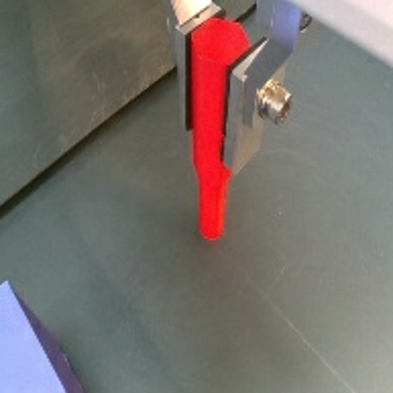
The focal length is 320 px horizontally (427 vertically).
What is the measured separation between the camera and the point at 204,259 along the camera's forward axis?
0.19 meters

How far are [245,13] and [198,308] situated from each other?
22.4cm

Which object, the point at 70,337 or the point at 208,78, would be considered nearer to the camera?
the point at 208,78

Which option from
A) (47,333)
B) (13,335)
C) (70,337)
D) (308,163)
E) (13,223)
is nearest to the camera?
(13,335)

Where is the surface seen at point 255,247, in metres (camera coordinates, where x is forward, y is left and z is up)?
(0.193, -0.036, -0.023)

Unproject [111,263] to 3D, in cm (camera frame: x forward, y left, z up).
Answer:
(18.8, 5.0, -3.0)

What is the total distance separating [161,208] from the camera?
20.5 cm

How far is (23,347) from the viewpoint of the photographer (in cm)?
11.3

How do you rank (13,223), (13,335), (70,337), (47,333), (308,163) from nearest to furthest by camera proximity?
(13,335) → (47,333) → (70,337) → (13,223) → (308,163)

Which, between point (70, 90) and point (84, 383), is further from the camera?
point (70, 90)

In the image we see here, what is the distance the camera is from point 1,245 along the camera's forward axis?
0.19 meters

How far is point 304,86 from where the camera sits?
0.26 meters

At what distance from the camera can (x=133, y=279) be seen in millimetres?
184

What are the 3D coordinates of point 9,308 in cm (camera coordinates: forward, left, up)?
(11.9, 7.0, -3.2)

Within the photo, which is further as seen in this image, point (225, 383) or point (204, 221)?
point (204, 221)

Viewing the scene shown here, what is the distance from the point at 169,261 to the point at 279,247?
67 mm

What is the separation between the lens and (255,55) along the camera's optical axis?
12.1cm

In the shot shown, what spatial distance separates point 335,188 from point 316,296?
63 millimetres

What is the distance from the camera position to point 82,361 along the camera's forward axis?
0.536 ft

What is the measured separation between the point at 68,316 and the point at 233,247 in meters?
0.10

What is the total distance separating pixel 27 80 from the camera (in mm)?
200

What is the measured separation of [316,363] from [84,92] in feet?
0.63

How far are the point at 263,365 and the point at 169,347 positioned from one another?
4.9cm
